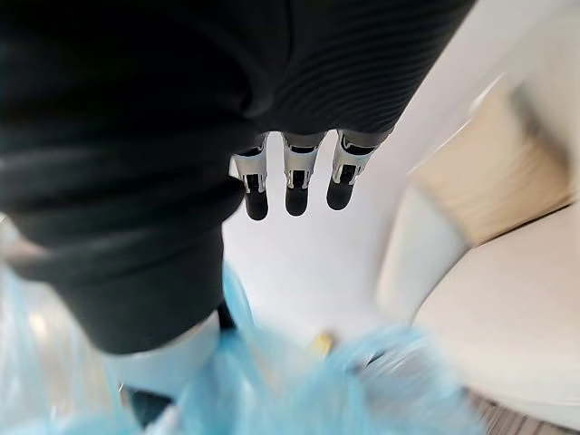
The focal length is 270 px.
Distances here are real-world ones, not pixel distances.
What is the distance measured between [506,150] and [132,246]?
840 millimetres

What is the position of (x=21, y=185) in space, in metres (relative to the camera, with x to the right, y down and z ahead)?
(-0.042, -0.007, 0.044)

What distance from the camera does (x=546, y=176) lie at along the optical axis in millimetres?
615

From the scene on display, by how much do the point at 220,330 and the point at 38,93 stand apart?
0.155m

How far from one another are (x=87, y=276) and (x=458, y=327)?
2.441ft

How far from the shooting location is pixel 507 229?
2.356 feet

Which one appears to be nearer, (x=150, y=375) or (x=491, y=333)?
(x=150, y=375)

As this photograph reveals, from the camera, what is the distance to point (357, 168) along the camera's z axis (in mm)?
122

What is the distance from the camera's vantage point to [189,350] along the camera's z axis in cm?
14.1

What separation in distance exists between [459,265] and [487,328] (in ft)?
0.788

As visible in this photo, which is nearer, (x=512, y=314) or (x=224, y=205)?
(x=224, y=205)

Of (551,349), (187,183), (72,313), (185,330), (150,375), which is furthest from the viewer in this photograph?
(551,349)

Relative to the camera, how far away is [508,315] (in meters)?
0.514

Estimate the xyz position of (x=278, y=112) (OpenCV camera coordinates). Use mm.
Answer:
(-1, -24, 56)

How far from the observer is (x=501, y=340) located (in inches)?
19.69

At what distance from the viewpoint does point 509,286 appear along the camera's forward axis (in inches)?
21.92

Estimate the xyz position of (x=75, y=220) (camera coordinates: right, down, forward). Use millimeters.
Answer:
(-36, -1, 48)

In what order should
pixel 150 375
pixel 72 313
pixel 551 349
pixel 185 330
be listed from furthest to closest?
pixel 551 349 → pixel 150 375 → pixel 185 330 → pixel 72 313

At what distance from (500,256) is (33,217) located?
81.2 cm

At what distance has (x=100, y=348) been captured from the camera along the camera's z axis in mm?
107

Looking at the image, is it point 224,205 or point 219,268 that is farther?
point 219,268

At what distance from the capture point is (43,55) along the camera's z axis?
0.109 feet

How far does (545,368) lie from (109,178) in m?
0.634
